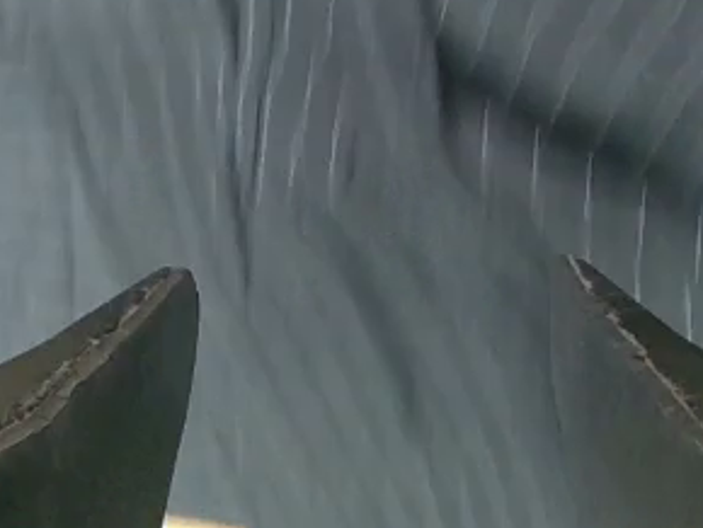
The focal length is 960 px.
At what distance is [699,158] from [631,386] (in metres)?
0.141

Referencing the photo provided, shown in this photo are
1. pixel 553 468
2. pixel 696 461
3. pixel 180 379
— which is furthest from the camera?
pixel 553 468

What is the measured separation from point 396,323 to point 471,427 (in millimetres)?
38

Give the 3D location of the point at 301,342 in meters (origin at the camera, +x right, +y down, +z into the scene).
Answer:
(-0.014, 0.023, 0.292)

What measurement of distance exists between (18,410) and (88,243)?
223 millimetres

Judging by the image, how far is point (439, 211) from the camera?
0.840 ft

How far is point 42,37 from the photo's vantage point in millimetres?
280

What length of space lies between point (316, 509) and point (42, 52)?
16.6 centimetres

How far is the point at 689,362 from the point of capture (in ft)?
0.331

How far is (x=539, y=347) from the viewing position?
0.864ft

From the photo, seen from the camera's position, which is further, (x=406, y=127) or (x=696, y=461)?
(x=406, y=127)

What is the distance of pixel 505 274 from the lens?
0.842 ft

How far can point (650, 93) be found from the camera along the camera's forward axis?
0.221m

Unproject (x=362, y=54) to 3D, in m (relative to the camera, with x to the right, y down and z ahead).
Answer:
(0.003, -0.054, 0.244)

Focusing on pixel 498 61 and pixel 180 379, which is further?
pixel 498 61

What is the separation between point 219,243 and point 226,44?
62mm

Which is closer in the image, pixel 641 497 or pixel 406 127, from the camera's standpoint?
pixel 641 497

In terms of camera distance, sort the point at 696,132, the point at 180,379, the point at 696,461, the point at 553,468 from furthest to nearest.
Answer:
1. the point at 553,468
2. the point at 696,132
3. the point at 180,379
4. the point at 696,461

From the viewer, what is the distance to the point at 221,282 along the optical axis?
0.965ft

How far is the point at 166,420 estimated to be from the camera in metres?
0.135

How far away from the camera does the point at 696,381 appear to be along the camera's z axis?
0.095 metres

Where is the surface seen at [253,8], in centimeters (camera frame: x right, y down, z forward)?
(-2.6, -6.7, 24.8)

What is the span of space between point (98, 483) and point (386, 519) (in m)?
0.213
